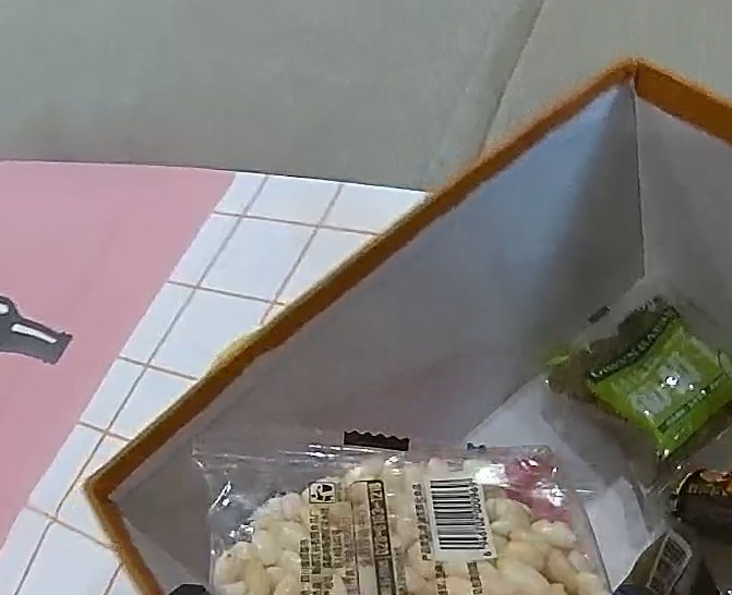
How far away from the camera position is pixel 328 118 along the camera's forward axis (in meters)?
0.463

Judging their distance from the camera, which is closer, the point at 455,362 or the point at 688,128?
the point at 688,128

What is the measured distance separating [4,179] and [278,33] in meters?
0.220

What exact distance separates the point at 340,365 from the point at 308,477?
0.327ft

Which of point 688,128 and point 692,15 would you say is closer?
point 688,128

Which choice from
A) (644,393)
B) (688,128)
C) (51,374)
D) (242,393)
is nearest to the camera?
(242,393)

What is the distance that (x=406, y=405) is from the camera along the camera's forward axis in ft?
0.879

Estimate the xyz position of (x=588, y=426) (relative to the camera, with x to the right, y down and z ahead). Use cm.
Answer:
(8.2, 4.7, 29.0)

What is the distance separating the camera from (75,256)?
0.457 meters

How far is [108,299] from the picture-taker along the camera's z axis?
1.389 feet

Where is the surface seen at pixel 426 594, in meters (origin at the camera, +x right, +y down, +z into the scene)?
(0.009, 0.047, 0.123)

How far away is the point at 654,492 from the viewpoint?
0.871 feet

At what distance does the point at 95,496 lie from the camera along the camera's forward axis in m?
0.196

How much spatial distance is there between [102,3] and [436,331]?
0.568 m

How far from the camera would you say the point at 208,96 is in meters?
0.519

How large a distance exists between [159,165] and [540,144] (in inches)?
12.25

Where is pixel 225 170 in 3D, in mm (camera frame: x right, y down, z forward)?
(-81, -75, 463)

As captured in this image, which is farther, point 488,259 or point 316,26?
point 316,26

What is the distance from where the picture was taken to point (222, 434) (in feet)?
0.717

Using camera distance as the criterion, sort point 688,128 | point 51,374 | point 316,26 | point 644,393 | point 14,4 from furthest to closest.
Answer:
point 14,4 → point 316,26 → point 51,374 → point 644,393 → point 688,128

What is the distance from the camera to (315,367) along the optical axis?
0.230 meters

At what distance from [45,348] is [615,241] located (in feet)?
0.976

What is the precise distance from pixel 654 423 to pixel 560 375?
0.160 ft
